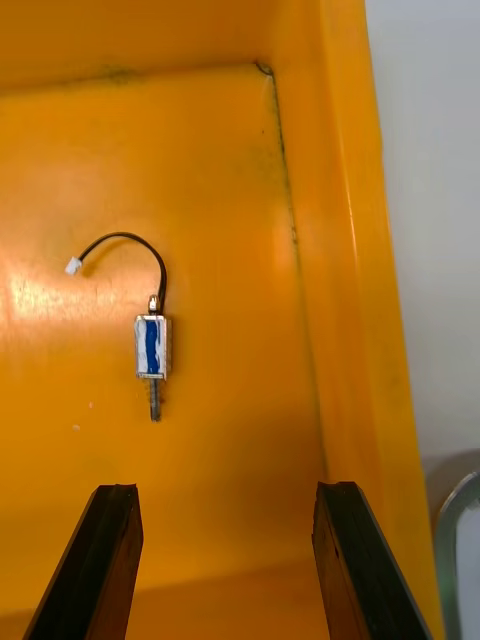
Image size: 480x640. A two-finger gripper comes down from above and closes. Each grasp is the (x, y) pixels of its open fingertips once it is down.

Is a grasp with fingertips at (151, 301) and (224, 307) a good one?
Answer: No

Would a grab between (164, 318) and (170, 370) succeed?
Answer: No

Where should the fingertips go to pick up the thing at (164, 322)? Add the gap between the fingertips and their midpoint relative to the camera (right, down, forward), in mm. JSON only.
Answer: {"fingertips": [[117, 345], [191, 345]], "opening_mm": 38, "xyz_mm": [-39, 18, 202]}

